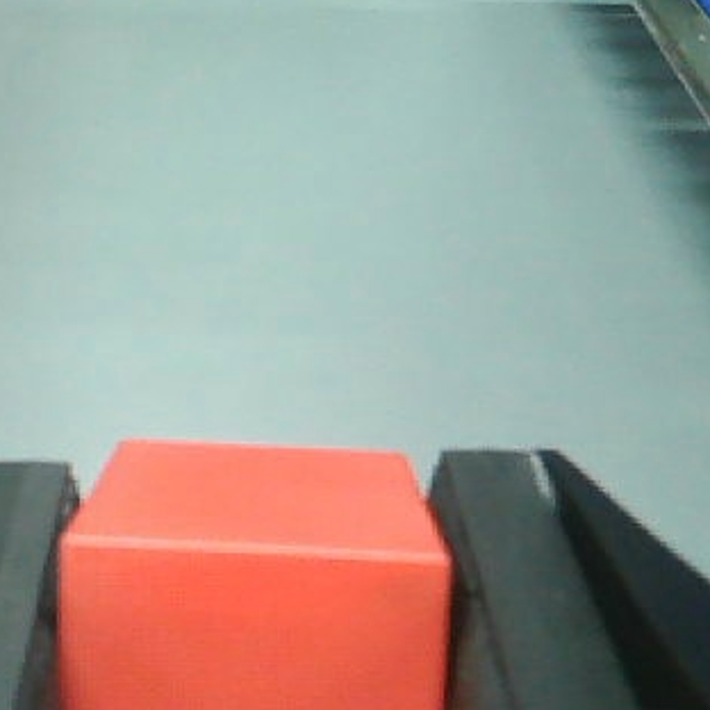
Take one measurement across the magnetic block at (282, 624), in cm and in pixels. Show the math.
Actual span ≈ 3.4 cm
Opposite edges: (60, 624), (447, 624)
Span in the image = 447 − 60 = 387 px
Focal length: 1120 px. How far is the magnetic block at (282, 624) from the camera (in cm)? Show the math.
Depth = focal length × actual span / span in the image = 1120 × 3.4 / 387 = 9.8 cm
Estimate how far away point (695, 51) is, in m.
1.60
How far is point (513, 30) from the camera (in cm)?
229.6
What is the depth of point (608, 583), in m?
0.09
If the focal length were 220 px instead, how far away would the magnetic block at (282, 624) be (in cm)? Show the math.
Depth = focal length × actual span / span in the image = 220 × 3.4 / 387 = 1.9 cm
